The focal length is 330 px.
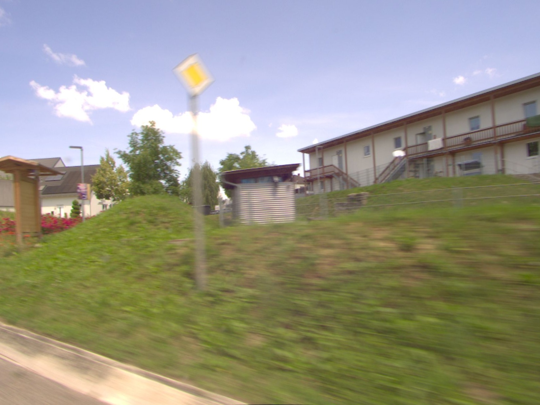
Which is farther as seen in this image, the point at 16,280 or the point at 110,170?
the point at 110,170

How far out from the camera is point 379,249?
3.81m

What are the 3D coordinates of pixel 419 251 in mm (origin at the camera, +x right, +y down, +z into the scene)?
(1608, 509, 3558)

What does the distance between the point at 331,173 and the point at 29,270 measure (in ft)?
119

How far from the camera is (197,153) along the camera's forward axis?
4325mm

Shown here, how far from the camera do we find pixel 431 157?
30.0 meters

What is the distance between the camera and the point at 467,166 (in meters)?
27.2

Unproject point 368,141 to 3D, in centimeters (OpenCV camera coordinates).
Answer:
(1065, -634, 3594)

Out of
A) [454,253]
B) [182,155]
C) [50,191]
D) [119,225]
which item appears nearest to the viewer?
[454,253]

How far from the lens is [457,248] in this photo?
135 inches

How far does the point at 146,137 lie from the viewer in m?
25.3

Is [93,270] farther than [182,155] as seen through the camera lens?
No

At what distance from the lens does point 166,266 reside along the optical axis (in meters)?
5.61

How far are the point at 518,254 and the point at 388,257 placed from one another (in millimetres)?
1185

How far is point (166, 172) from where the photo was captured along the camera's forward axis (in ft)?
87.1

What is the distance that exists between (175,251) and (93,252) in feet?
7.06

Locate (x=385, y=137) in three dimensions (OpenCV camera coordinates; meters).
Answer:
(11.96, -6.47, 34.18)

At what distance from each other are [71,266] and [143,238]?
54.9 inches

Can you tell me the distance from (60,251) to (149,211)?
7.74 feet

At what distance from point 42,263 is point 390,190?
17.3 metres

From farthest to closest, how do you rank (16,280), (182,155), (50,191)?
(50,191), (182,155), (16,280)

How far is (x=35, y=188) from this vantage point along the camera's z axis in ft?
36.6
